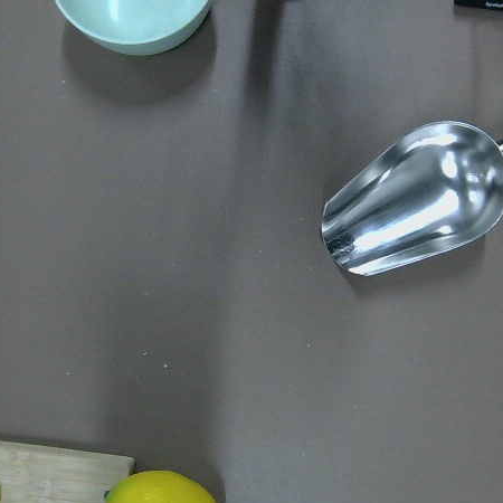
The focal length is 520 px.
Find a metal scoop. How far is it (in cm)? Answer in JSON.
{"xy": [434, 192], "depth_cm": 40.4}
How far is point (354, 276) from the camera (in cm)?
42.7
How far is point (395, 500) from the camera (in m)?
0.41
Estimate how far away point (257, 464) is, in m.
0.41
